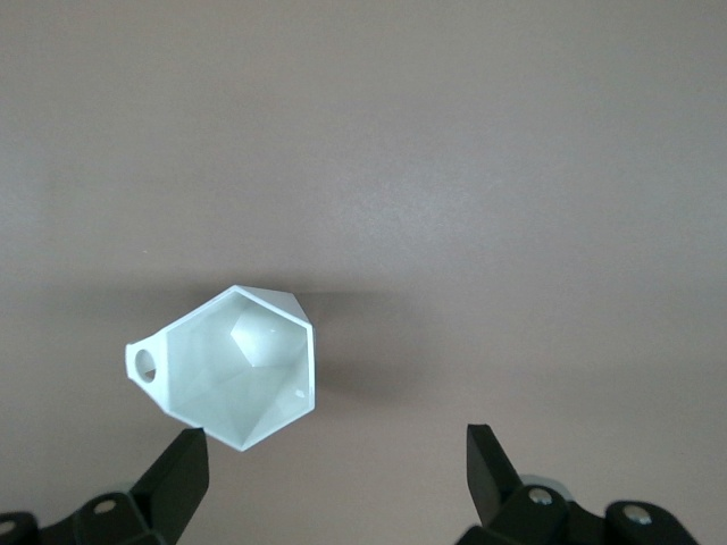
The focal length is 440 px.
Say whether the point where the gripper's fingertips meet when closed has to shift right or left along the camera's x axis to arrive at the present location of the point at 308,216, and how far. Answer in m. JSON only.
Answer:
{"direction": "left", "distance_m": 0.031}

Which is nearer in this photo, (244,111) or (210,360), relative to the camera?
(210,360)

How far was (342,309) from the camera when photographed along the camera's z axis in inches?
12.76

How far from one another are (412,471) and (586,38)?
1.126ft

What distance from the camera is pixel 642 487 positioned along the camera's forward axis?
1.104 ft

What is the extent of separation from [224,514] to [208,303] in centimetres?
18.6

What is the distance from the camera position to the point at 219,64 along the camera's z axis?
12.09 inches

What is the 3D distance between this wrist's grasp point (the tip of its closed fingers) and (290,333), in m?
0.169

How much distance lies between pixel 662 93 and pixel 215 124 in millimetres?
325

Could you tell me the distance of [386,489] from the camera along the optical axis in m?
0.332

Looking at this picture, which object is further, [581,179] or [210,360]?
[581,179]

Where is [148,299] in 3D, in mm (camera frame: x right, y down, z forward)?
(-159, 18, 318)

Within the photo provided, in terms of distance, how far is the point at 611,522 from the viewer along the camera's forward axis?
95mm

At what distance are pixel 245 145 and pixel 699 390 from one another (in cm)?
38.6

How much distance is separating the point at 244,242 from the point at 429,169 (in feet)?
0.472

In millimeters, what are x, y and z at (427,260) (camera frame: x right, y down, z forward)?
(45, -10, 323)

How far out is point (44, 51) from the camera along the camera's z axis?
0.995 feet

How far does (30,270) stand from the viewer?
31.2 cm

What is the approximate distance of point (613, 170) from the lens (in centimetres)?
32.0

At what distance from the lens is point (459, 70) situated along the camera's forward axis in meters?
0.312

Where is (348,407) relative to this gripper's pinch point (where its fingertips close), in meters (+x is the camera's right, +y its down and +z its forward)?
(-0.003, 0.039, 0.164)

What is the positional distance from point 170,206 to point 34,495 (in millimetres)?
239

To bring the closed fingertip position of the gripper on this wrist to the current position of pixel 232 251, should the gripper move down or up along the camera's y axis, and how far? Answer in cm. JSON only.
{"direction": "up", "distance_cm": 7.6}

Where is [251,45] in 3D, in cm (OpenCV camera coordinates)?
(-8.1, -16.1, 30.7)
